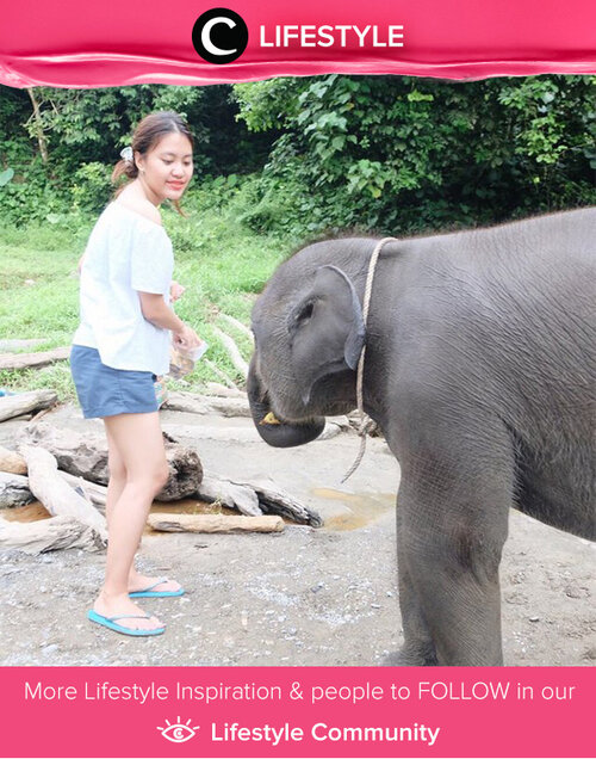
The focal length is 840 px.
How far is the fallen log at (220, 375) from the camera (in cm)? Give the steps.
Edges: (204, 358), (236, 389)
Actual span ≈ 42.6 cm
Span in the image = √((236 − 204)² + (389 − 358)²) = 45 px
Distance from the camera = focal length × actual span / span in the image = 840 × 42.6 / 45 = 795.2 cm
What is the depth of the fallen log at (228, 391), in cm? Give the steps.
Edges: (205, 387), (245, 393)
Actual span ≈ 37.2 cm
Span in the image = √((245 − 205)² + (393 − 387)²) = 40 px
Distance from the camera = focal length × actual span / span in the image = 840 × 37.2 / 40 = 781.2 cm
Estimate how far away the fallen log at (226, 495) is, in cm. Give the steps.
Edges: (197, 490), (262, 514)
Actual span ≈ 41.4 cm
Span in the image = √((262 − 197)² + (514 − 490)²) = 69 px
Distance from the camera = focal length × actual span / span in the image = 840 × 41.4 / 69 = 504.0 cm
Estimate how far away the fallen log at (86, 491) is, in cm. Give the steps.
Edges: (61, 471), (105, 509)
Actual span ≈ 34.7 cm
Span in the image = √((105 − 61)² + (509 − 471)²) = 58 px
Distance from the camera = focal length × actual span / span in the image = 840 × 34.7 / 58 = 502.6 cm
